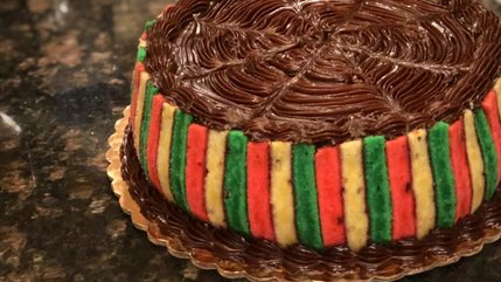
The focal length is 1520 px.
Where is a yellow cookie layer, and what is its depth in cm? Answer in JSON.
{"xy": [354, 194], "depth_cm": 83.5}
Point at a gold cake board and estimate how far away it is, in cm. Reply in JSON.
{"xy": [327, 280], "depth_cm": 84.8}
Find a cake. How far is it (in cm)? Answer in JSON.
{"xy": [325, 108], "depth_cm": 85.1}
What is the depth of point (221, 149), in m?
0.84
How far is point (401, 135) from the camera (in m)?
0.83
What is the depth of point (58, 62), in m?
1.08
